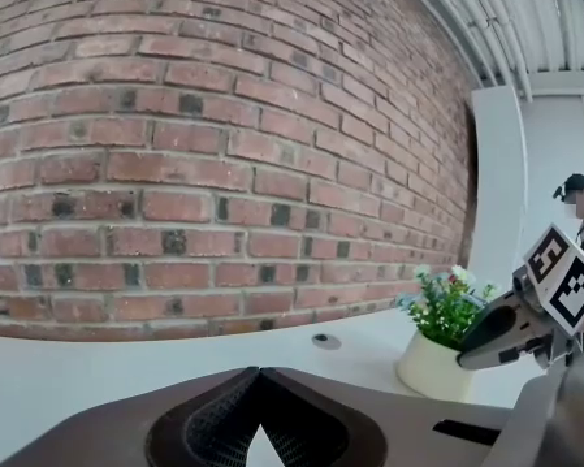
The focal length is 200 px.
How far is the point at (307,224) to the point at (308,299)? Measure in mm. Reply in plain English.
A straight line from the point at (307,224) to the point at (308,299) would be 170 millimetres long.

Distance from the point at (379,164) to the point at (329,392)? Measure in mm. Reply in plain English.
Between the point at (329,392) and the point at (379,164), the distance is 557 millimetres.

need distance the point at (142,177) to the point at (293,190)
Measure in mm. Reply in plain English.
The distance from the point at (142,177) to the point at (293,190) is 266 millimetres.

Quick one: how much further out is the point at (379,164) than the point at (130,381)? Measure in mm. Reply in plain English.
Relative to the point at (130,381), the point at (379,164) is further back by 367 millimetres.

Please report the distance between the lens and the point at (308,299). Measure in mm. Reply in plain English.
The camera sees the point at (308,299) at a depth of 435 millimetres.

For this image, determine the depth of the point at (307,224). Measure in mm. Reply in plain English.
The camera's distance to the point at (307,224) comes out to 415 millimetres.

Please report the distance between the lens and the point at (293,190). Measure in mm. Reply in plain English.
Measured from the camera, the point at (293,190) is 391 millimetres away.

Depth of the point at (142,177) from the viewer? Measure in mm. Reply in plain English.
In this image, the depth of the point at (142,177) is roughly 251 millimetres.

